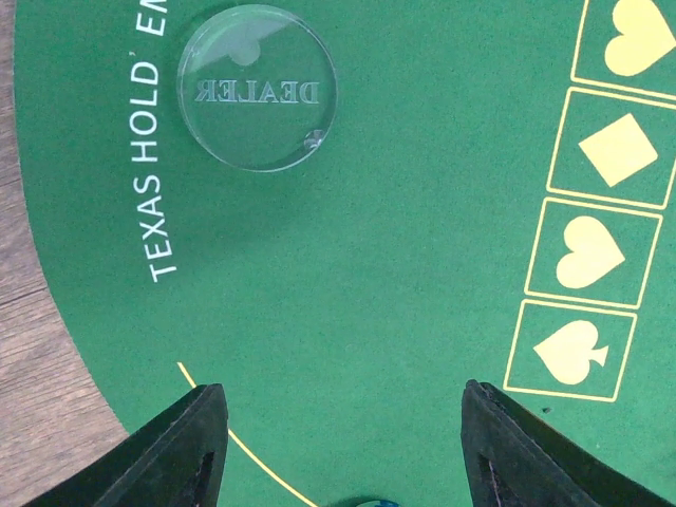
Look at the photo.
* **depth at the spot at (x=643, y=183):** 18 centimeters
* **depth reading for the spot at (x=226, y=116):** 16 centimeters
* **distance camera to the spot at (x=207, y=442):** 8 centimeters
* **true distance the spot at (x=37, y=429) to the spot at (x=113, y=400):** 4 centimeters
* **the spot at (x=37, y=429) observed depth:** 18 centimeters
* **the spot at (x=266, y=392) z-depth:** 18 centimeters
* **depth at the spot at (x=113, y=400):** 18 centimeters
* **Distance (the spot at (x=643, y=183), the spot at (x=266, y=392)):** 19 centimeters
